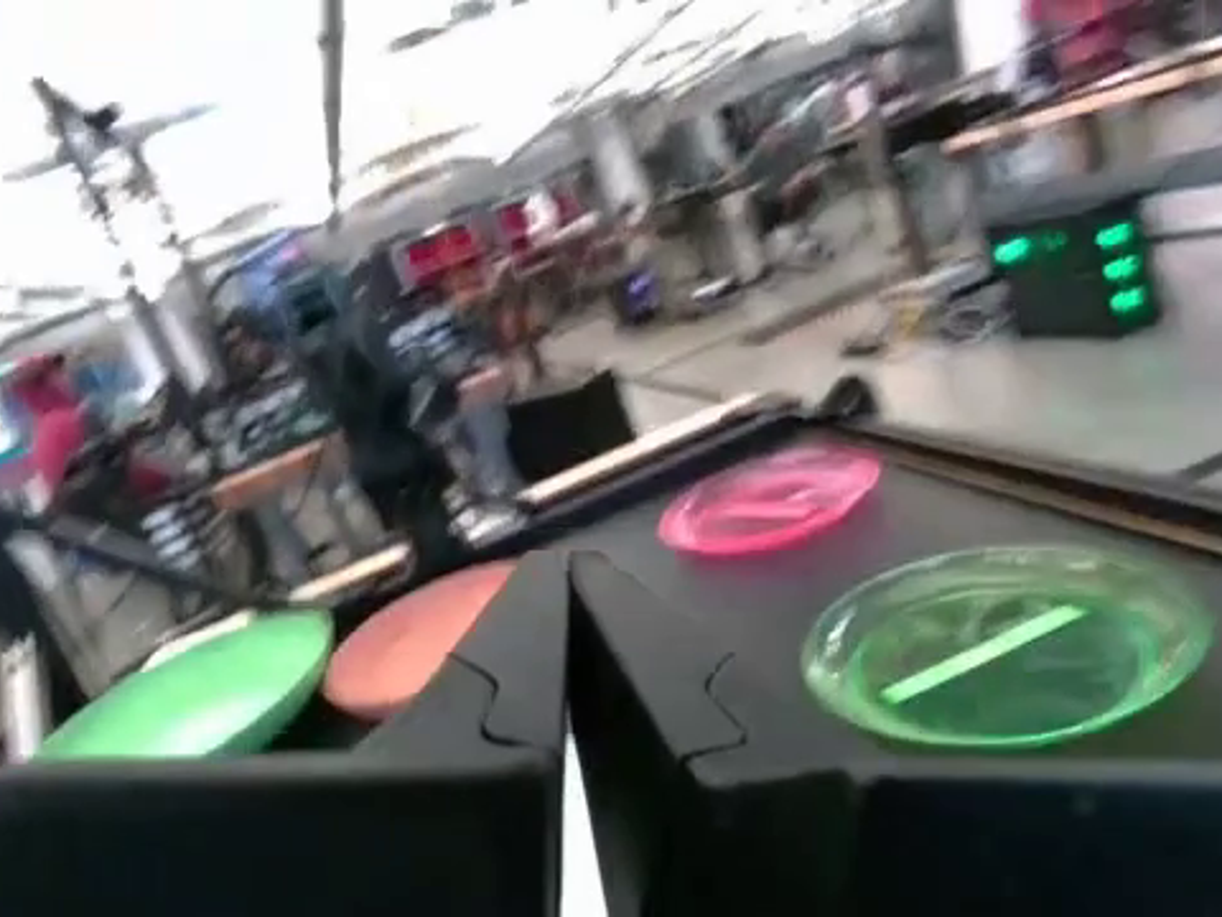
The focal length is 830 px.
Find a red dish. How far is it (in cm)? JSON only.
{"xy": [765, 505], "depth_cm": 63.0}
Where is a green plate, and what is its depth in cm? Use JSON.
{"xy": [212, 701], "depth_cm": 68.3}
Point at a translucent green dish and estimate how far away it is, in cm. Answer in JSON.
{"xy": [996, 648], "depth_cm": 37.9}
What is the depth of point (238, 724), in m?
0.637
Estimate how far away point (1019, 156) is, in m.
3.726
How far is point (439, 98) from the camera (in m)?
4.645
